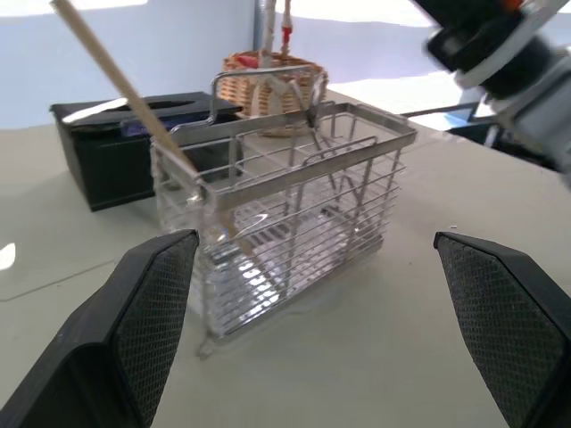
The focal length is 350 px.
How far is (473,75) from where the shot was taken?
0.240 m

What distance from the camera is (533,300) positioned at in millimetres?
64

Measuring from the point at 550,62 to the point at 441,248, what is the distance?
0.722ft

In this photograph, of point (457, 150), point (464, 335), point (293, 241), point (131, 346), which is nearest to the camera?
point (131, 346)

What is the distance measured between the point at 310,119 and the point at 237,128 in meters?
0.068

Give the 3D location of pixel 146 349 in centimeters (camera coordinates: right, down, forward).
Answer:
(-2.6, 2.6, 6.7)

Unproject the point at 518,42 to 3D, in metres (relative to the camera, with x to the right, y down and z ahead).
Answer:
(0.148, -0.110, 0.221)

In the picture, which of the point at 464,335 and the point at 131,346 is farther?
the point at 464,335

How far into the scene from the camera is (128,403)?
0.204 ft

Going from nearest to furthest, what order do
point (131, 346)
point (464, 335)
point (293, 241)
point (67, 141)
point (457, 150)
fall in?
point (131, 346) → point (464, 335) → point (293, 241) → point (67, 141) → point (457, 150)

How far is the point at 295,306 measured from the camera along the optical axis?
0.301 meters

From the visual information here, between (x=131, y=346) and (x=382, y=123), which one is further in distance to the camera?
(x=382, y=123)

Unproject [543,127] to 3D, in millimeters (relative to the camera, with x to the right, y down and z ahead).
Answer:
(185, -63, 249)

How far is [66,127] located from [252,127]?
0.229 metres

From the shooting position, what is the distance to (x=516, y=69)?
23.7cm

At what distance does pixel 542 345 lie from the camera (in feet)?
0.200

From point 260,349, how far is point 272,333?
0.059ft

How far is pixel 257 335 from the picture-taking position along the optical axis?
274mm

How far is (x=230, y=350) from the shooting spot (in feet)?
0.855

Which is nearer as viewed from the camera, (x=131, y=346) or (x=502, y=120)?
(x=131, y=346)

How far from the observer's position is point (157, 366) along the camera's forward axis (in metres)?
0.072

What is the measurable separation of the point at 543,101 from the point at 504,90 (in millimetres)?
27

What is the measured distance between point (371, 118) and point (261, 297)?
18.5 cm
